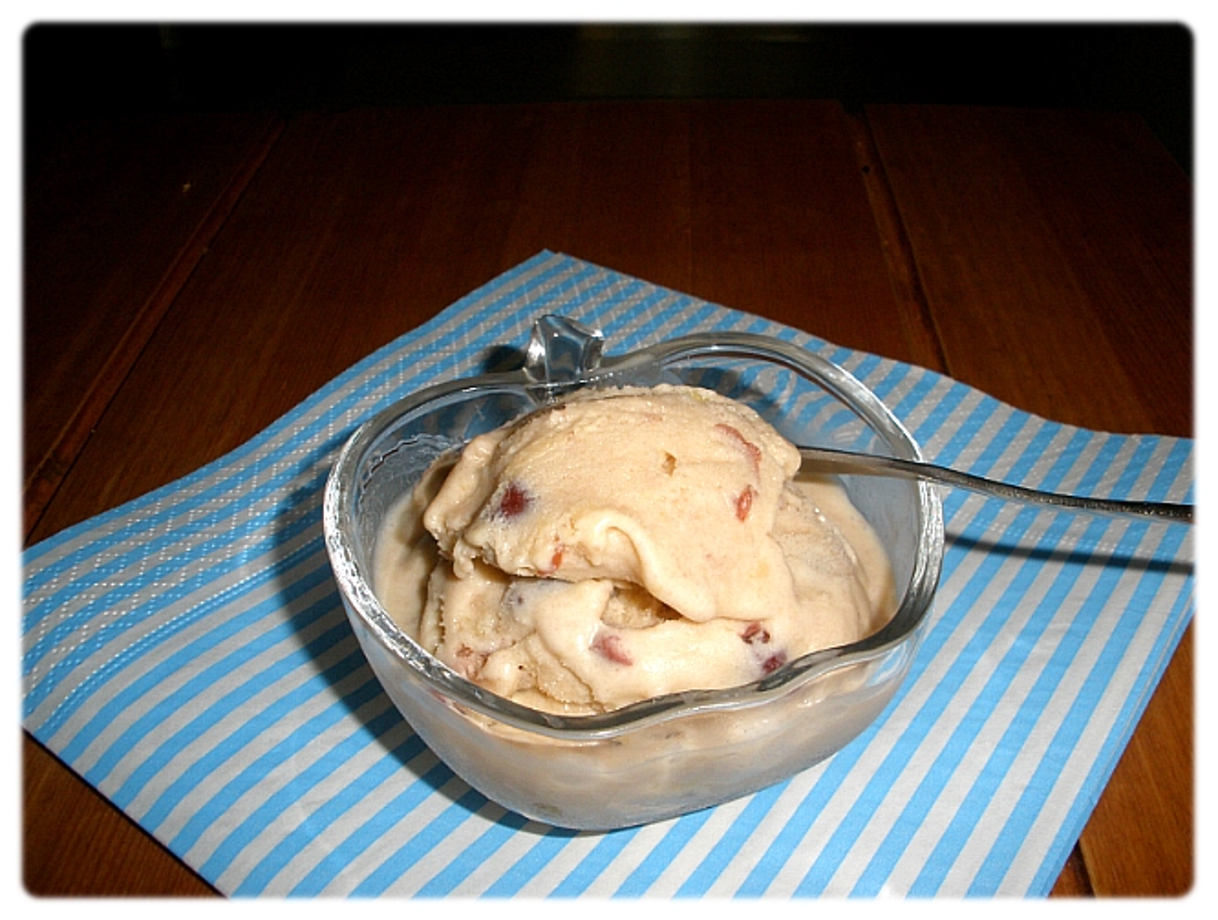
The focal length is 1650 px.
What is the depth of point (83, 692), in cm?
35.7
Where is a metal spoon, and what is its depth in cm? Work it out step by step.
Location: (990, 485)
Opposite edges: (800, 452), (1191, 518)
Size in the image = sqrt((1191 - 800)^2 + (518 - 452)^2) = 397 px
Real size: about 8.5 cm
Distance = focal length * real size / size in the image = 1650 * 8.5 / 397 = 35.3 cm
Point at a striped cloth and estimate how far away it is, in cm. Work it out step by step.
Location: (370, 811)
Opposite edges: (22, 673), (1175, 646)
Size in the image = sqrt((1175 - 22)^2 + (673 - 646)^2) = 1153 px
Real size: about 25.3 cm
Distance = focal length * real size / size in the image = 1650 * 25.3 / 1153 = 36.2 cm
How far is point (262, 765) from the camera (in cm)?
34.8
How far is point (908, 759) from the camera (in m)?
0.349
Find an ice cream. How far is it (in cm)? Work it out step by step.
Location: (630, 555)
Opposite edges: (377, 562), (882, 547)
Size in the image = sqrt((882 - 377)^2 + (562 - 547)^2) = 505 px
Real size: about 10.0 cm
Distance = focal length * real size / size in the image = 1650 * 10.0 / 505 = 32.7 cm
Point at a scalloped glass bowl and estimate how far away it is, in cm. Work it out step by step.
Location: (681, 723)
Opposite edges: (346, 602), (933, 580)
Size in the image = sqrt((933 - 346)^2 + (602 - 580)^2) = 587 px
Real size: about 11.2 cm
Distance = focal length * real size / size in the image = 1650 * 11.2 / 587 = 31.5 cm
